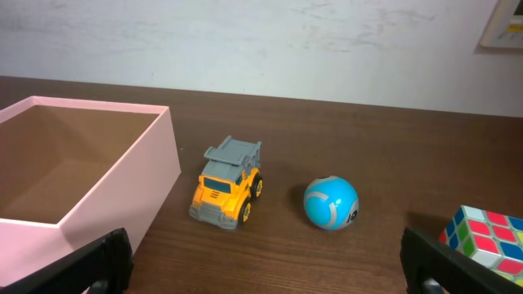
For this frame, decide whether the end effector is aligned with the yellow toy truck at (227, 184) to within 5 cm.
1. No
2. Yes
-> 1
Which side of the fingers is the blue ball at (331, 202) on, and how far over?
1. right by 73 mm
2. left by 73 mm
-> 1
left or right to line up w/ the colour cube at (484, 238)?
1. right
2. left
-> 1
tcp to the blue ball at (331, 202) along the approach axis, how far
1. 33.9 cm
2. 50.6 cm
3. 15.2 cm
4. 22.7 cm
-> 3
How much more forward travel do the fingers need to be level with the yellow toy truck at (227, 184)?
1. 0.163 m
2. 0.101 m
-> 1
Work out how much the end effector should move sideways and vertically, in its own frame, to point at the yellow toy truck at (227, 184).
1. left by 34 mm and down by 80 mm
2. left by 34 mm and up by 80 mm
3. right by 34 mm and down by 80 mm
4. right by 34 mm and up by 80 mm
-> 1
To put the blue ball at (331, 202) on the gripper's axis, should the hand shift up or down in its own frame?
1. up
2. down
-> 2
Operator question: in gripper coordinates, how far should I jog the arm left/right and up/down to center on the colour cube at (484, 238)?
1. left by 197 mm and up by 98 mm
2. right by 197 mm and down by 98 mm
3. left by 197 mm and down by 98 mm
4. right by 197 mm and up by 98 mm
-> 2
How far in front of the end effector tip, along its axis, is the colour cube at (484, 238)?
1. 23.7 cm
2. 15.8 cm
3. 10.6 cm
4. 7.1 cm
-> 3
